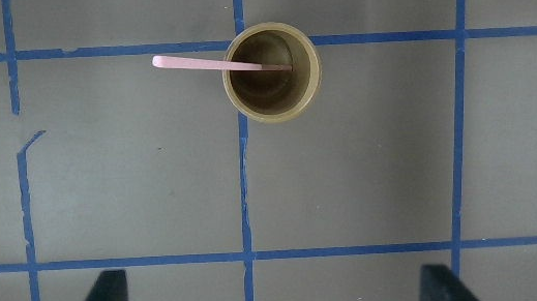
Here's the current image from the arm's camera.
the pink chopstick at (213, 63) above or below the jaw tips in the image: Above.
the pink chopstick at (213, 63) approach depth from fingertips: 0.21 metres.
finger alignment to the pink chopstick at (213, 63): Left 0.03 metres; up 0.07 metres.
